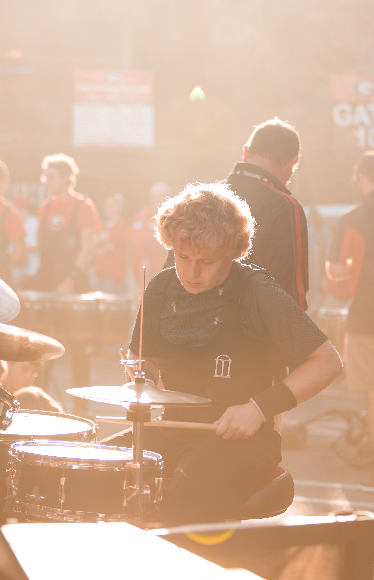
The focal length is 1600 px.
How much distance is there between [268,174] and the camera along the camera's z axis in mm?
7019

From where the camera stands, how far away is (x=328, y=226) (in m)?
22.8

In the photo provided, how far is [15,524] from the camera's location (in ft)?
6.81

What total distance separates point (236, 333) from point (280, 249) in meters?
1.67

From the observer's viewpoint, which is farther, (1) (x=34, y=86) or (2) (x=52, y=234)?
(1) (x=34, y=86)

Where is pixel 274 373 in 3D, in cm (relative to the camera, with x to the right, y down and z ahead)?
(28, 27, 518)

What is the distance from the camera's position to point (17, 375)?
9562 mm

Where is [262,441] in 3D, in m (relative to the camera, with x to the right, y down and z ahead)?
(0.23, 0.46, 4.91)

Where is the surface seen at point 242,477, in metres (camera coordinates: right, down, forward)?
(0.16, 0.55, 4.66)

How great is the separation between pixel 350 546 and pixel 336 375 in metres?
2.60

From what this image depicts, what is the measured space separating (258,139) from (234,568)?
513cm

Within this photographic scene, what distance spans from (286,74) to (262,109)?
9641 mm

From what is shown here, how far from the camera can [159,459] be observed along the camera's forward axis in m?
4.53

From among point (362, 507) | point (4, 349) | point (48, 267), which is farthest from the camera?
point (48, 267)

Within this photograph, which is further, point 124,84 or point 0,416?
point 124,84

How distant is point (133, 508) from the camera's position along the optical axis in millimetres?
4324

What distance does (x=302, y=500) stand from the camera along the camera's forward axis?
861cm

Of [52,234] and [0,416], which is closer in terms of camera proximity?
[0,416]

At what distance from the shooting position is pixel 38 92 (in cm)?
2677

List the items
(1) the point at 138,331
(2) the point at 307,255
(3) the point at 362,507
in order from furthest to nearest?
(3) the point at 362,507 > (2) the point at 307,255 > (1) the point at 138,331

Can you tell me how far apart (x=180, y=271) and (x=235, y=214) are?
25cm

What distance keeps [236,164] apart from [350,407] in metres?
7.09

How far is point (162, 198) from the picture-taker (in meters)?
19.1
